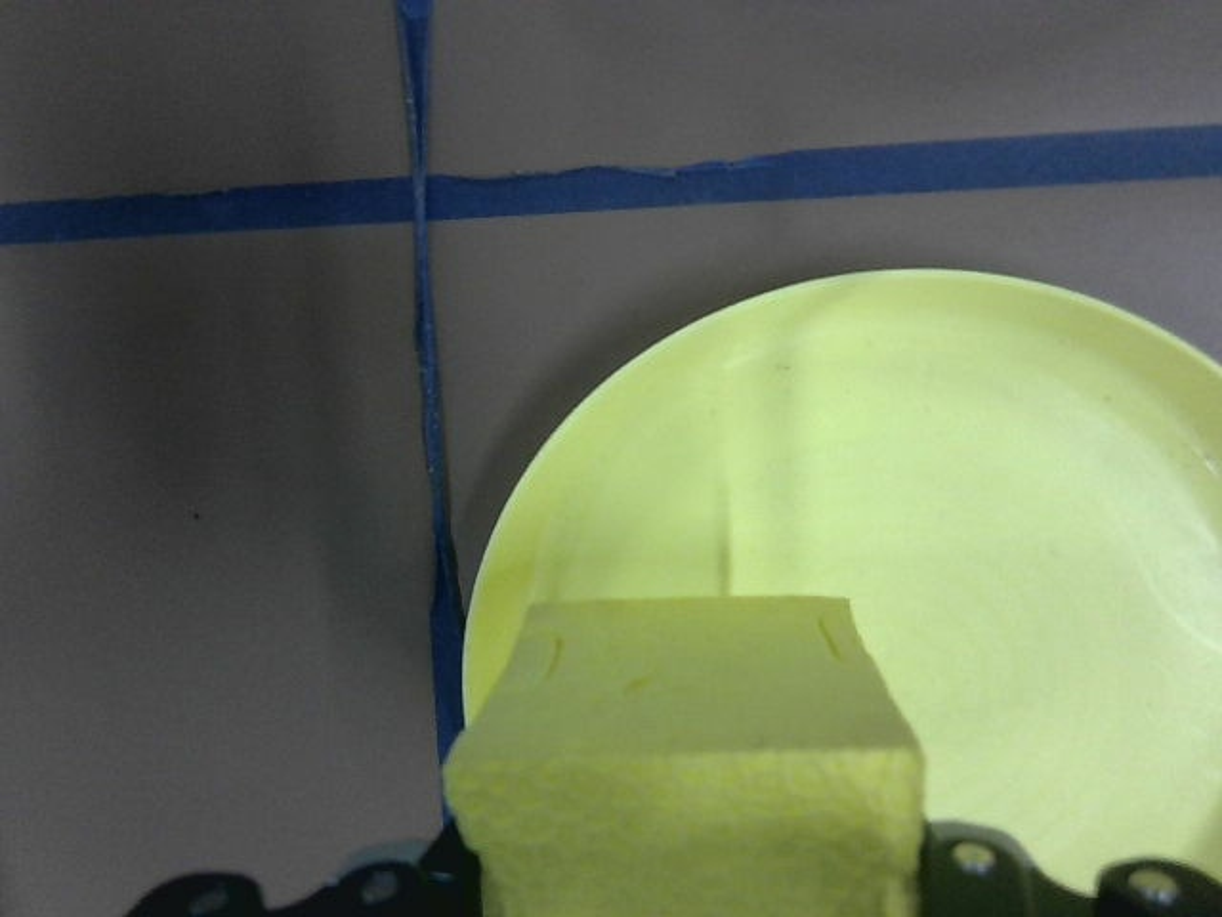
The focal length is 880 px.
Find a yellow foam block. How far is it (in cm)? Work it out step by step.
Location: (684, 755)
Opposite edges: (451, 757), (921, 757)
Size in pixels = 921 - 451 = 470 px
Real size ≈ 6.5 cm
Depth = focal length · real size / size in pixels = 880 · 6.5 / 470 = 12.2 cm
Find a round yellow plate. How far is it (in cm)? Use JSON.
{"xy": [978, 457], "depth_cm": 19.8}
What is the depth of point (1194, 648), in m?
0.199
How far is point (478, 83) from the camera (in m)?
0.200
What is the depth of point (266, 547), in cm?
23.1
